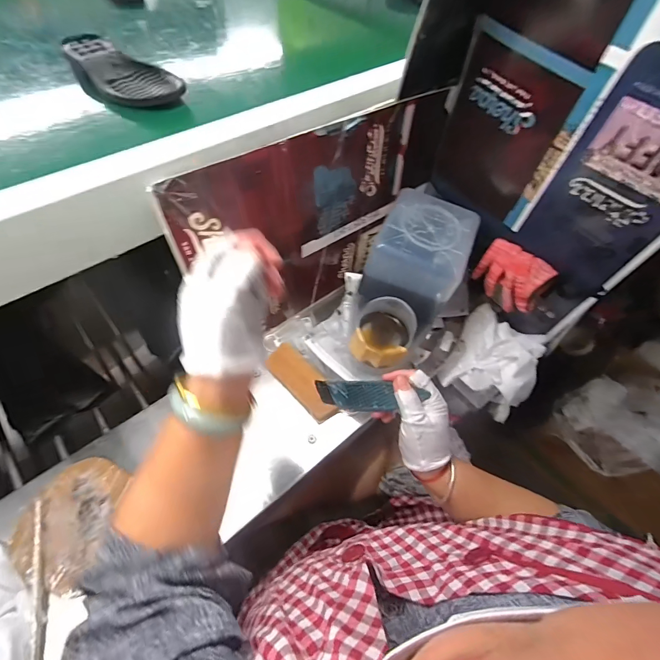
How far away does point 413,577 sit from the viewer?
308 mm

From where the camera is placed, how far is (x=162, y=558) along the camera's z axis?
27.6 centimetres

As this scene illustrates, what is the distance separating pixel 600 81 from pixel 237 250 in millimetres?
412

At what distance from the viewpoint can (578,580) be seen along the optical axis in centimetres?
24.8

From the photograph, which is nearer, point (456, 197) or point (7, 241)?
point (7, 241)

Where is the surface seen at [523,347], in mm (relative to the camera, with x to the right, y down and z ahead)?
(333, 30, 606)

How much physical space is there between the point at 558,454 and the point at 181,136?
1192mm

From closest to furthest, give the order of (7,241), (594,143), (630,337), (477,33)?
1. (7,241)
2. (594,143)
3. (477,33)
4. (630,337)

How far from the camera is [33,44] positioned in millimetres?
509

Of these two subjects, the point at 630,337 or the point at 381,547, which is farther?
the point at 630,337

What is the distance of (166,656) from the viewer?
0.714 feet

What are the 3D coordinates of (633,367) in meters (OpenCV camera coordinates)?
(0.866, 0.109, 1.005)

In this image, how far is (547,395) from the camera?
97.3cm

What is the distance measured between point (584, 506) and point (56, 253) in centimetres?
133.6

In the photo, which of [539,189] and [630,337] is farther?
[630,337]

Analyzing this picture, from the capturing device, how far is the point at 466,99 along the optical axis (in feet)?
1.667

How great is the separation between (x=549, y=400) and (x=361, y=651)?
0.953 meters

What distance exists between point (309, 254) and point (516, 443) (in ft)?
3.179

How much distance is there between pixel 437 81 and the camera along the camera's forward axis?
505mm

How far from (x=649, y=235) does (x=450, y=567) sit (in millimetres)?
428

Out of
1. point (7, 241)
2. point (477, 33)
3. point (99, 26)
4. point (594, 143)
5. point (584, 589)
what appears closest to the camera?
point (584, 589)

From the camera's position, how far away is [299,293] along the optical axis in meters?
0.621

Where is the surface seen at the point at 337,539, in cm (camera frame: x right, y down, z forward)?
(1.1, 31.2, 52.4)
